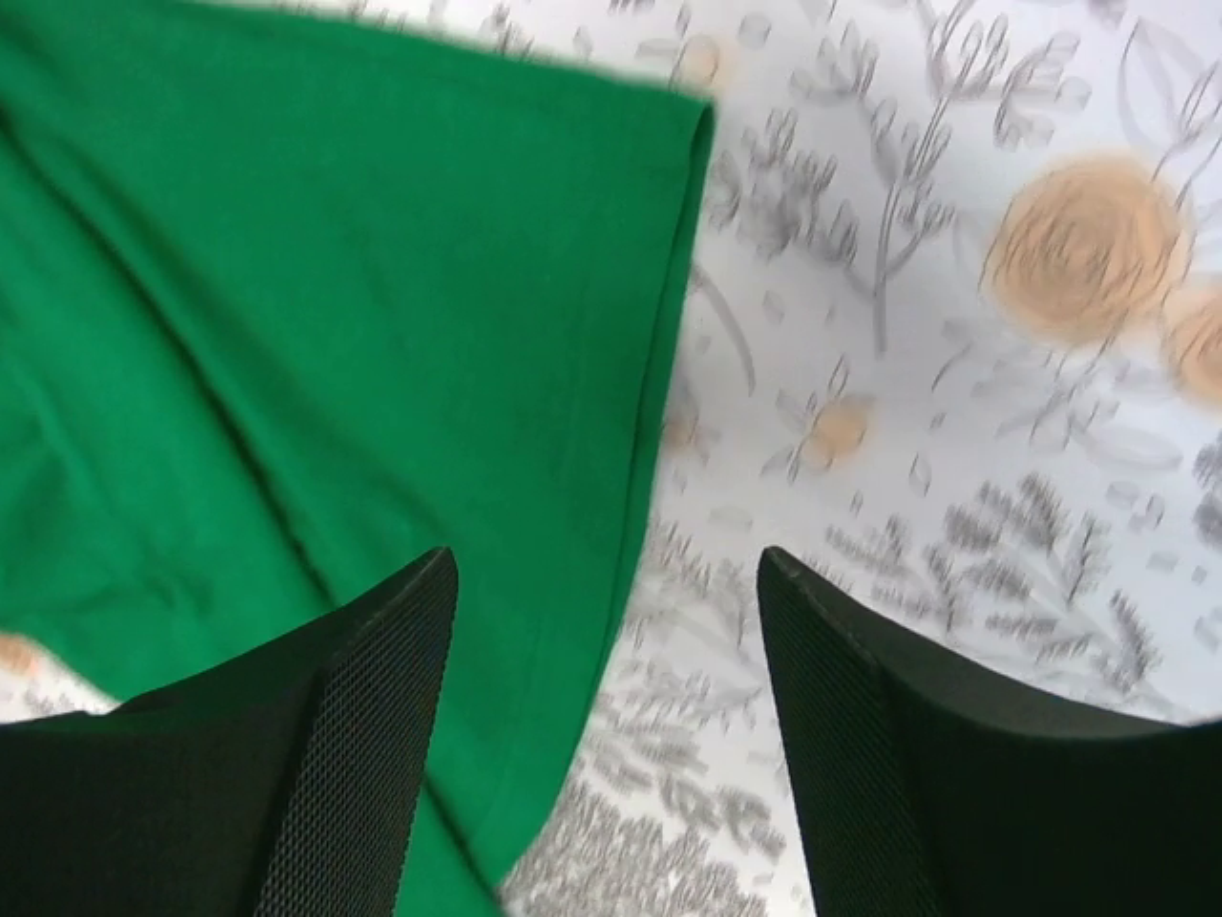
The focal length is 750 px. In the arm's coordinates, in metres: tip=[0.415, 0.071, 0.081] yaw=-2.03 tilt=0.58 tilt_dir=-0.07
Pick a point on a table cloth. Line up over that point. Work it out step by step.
Table cloth: pixel (948, 386)
Spot straight below the gripper: (664, 459)
Error right in the image ≈ 0.071 m
Error up in the image ≈ 0.025 m
Image right, in the arm's axes = (cos(yaw), sin(yaw)) = (cos(-2.03), sin(-2.03)) = (-0.443, -0.896)
Image up, in the arm's axes = (-sin(yaw), cos(yaw)) = (0.896, -0.443)
Move = error right * image right + error up * image up = 0.071 * (-0.443, -0.896) + 0.025 * (0.896, -0.443) = (-0.009, -0.075) m
Goal = tip + move = (0.415, 0.071) + (-0.009, -0.075) = (0.406, -0.004) m
Length of the move = sqrt((-0.009)^2 + (-0.075)^2) = 0.076 m
Lined up already (within 0.02 m)? 0.076 >= 0.02, so no
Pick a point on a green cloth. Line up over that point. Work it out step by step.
Green cloth: pixel (340, 277)
Spot straight below the gripper: (664, 459)
Error right in the image ≈ -0.092 m
Error up in the image ≈ 0.048 m
Image right, in the arm's axes = (cos(yaw), sin(yaw)) = (cos(-2.03), sin(-2.03)) = (-0.443, -0.896)
Image up, in the arm's axes = (-sin(yaw), cos(yaw)) = (0.896, -0.443)
Move = error right * image right + error up * image up = -0.092 * (-0.443, -0.896) + 0.048 * (0.896, -0.443) = (0.084, 0.061) m
Goal = tip + move = (0.415, 0.071) + (0.084, 0.061) = (0.499, 0.132) m
Length of the move = sqrt(0.084^2 + 0.061^2) = 0.104 m
Lined up already (within 0.02 m)? 0.104 >= 0.02, so no
